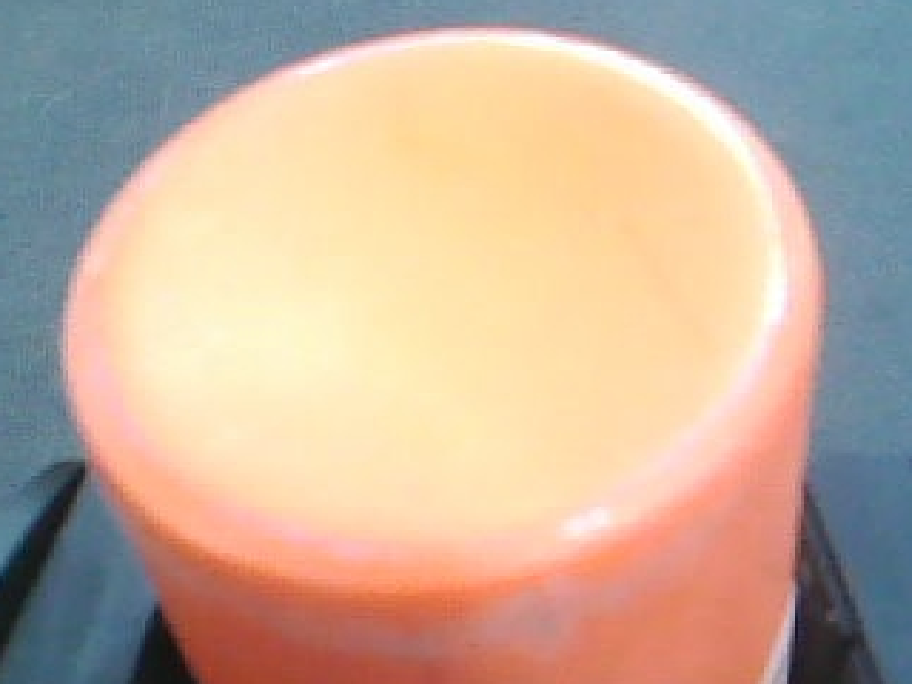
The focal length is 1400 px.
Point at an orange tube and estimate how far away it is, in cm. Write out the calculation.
Location: (457, 386)
Edge pixels: (89, 461), (805, 461)
Apparent span = 805 - 89 = 716 px
Real span ≈ 4.3 cm
Depth = focal length * real span / apparent span = 1400 * 4.3 / 716 = 8.4 cm
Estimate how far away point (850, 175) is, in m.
0.642
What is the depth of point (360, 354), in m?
0.086
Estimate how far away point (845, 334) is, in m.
0.563
